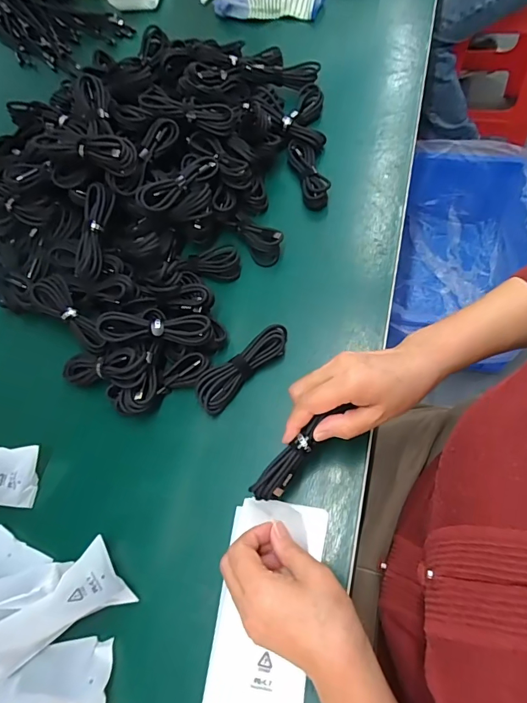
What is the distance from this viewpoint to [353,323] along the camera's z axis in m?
0.456

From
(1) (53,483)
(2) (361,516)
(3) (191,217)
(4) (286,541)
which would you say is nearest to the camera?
(4) (286,541)

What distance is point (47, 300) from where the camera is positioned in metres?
0.488

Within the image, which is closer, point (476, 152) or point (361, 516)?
point (361, 516)

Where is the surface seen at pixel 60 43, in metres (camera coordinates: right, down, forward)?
(-0.354, -0.540, 0.793)

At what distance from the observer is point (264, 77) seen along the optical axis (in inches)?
25.23

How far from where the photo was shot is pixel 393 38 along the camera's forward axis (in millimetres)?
702

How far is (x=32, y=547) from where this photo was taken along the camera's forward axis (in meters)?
0.390

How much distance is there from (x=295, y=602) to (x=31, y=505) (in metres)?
0.284

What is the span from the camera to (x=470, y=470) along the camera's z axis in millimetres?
237

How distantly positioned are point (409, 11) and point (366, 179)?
42.2 centimetres

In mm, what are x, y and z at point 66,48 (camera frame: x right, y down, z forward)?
(-342, -530, 788)

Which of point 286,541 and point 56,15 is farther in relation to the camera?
point 56,15

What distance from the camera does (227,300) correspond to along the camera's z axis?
1.625 feet

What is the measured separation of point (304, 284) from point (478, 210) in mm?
1223

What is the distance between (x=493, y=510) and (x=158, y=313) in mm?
359

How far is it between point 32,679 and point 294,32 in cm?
92.4

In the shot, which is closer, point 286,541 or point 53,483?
point 286,541

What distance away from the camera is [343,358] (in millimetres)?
343

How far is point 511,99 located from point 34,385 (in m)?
2.217

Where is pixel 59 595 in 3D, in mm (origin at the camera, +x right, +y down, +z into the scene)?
(-164, 199, 340)

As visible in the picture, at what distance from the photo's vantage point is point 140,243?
0.467 metres

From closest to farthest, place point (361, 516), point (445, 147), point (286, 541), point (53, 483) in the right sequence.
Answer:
point (286, 541) < point (361, 516) < point (53, 483) < point (445, 147)
